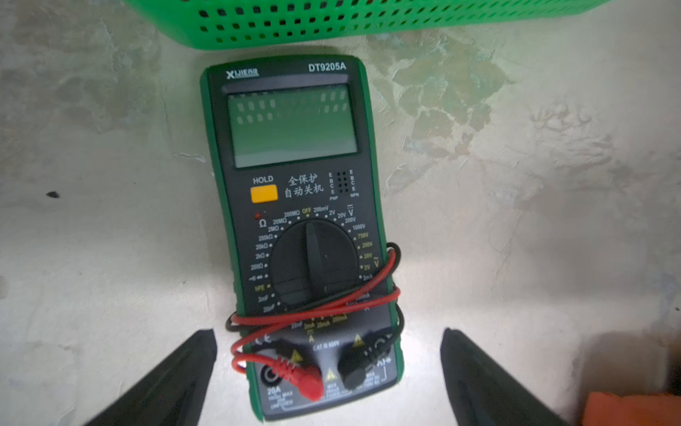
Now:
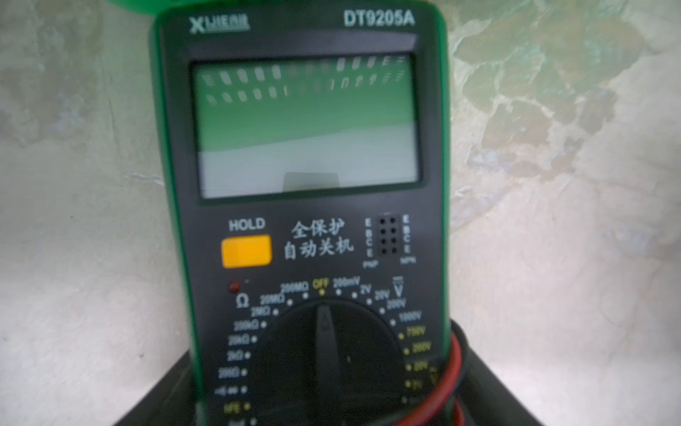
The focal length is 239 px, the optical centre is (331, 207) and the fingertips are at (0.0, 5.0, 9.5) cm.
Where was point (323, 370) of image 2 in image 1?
[311, 259]
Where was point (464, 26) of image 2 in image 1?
[398, 62]
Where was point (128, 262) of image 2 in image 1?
[176, 214]
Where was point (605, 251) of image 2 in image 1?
[490, 205]
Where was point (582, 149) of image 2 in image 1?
[472, 140]
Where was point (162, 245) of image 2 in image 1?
[201, 202]
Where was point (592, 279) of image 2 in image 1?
[483, 223]
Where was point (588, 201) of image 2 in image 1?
[478, 173]
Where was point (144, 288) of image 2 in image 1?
[187, 233]
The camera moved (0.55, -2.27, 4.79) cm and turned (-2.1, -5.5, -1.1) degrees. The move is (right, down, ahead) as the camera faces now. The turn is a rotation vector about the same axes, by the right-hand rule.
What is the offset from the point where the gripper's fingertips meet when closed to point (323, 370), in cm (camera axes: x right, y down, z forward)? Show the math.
Match in image 1: (311, 259)
Lens distortion: small
Corrected for the turn = (311, 259) rotated by (2.1, 5.5, 1.1) degrees = (333, 250)
Disparity in y = 250 − 370 = -120 px
Pixels from centre = 250 − 207 = 43 px
Depth = (focal length × move down − pixels from centre × move ahead) / disparity = (239 × (-2.27) − 43 × 4.79) / (-120) = (-542.53 − 205.97) / (-120) = -748.5 / (-120) = 6.2 cm
Right of the camera ≈ -0.2 cm
Down from the camera ≈ 4.0 cm
From the fingertips = (right, down, depth) − fingertips = (-0.2, 4.0, 6.2) − (0.0, 5.0, 9.5) = (-0.2, -1.0, -3.3) cm
If I closed now, would that point be between the fingertips? no
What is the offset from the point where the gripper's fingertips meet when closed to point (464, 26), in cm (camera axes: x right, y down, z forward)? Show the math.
Match in image 1: (398, 62)
Lens distortion: small
Corrected for the turn = (398, 62) rotated by (2.1, 5.5, 1.1) degrees = (429, 46)
Disparity in x = 429 − 464 = -35 px
Pixels from centre = 429 − 331 = 98 px
Depth = (focal length × move right − pixels from centre × move ahead) / disparity = (239 × 0.55 − 98 × 4.79) / (-35) = (131.45 − 469.42) / (-35) = -337.97 / (-35) = 9.7 cm
Right of the camera ≈ 5.4 cm
Down from the camera ≈ -6.9 cm
From the fingertips = (right, down, depth) − fingertips = (5.4, -6.9, 9.7) − (0.0, 5.0, 9.5) = (5.4, -11.9, 0.2) cm
If I closed now, would that point be between the fingertips? no
